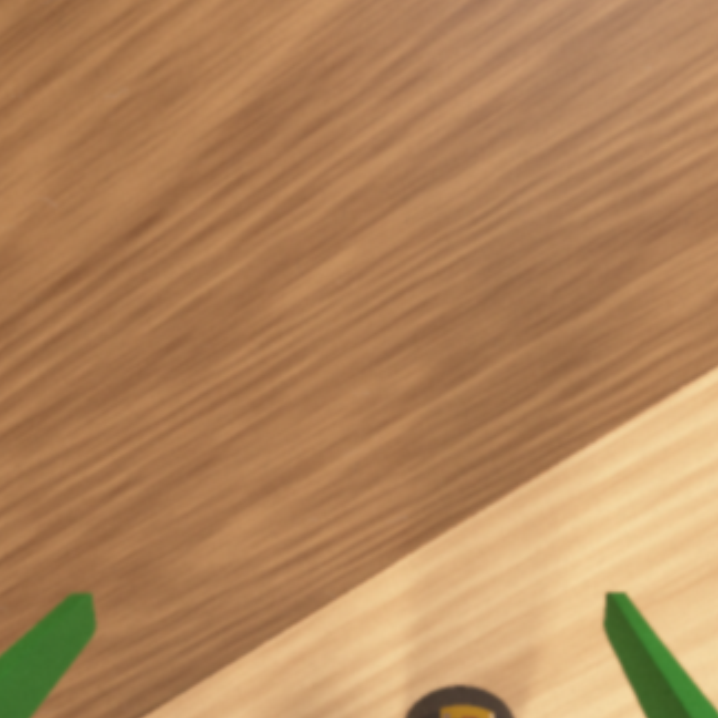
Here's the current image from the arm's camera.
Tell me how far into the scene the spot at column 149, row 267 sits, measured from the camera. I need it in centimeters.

~28.3 centimeters

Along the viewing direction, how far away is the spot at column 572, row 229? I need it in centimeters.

~26.6 centimeters

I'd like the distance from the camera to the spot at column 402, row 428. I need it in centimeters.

~28.5 centimeters

